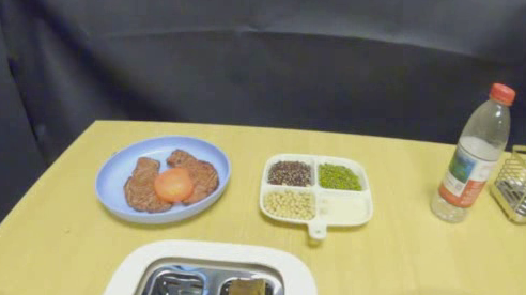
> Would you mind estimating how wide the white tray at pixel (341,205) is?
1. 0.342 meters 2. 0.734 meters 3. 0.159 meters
3.
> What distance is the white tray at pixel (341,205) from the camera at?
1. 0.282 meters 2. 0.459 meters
2.
